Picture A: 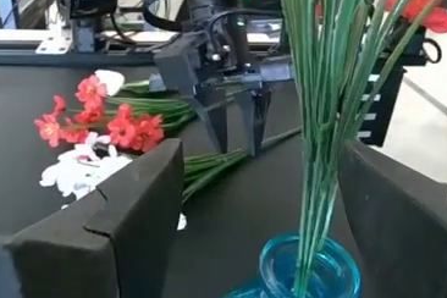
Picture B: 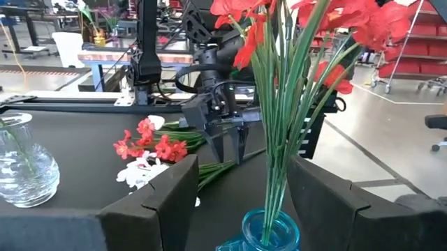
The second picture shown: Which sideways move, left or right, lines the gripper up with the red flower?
left
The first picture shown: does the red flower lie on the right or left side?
left
